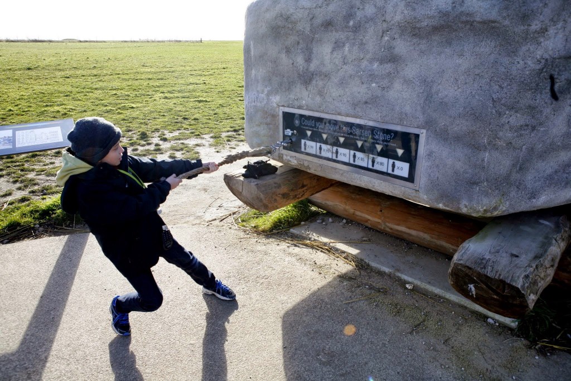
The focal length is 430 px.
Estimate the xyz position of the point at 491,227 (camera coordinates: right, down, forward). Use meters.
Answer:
(1.22, 0.22, 2.52)

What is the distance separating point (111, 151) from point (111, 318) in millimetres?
1285

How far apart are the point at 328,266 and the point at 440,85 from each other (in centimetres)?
181

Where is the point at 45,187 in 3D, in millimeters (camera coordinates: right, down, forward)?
(-3119, -43, 5527)

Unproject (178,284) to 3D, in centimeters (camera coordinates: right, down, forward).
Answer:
(-86, 76, 342)

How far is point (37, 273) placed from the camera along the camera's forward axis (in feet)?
11.8

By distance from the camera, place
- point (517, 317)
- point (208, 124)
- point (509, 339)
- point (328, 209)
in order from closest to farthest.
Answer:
1. point (517, 317)
2. point (509, 339)
3. point (328, 209)
4. point (208, 124)

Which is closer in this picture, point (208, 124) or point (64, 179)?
point (64, 179)

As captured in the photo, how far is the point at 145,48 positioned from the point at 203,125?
85.6 ft

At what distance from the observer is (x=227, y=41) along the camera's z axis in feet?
210

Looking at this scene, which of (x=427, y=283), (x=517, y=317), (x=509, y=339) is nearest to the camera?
(x=517, y=317)

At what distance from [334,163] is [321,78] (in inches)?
23.3

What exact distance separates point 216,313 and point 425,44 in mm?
2228

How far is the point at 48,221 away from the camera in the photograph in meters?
4.51

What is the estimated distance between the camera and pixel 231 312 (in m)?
3.07

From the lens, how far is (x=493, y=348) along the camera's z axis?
262cm

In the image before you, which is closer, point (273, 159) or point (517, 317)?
point (517, 317)

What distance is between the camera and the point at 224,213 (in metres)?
4.71

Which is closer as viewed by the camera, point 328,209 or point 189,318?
point 189,318

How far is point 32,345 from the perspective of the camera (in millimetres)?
2812

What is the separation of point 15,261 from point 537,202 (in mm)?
4092

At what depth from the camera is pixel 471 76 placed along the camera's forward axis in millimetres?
2184

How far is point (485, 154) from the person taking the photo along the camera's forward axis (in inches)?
88.2
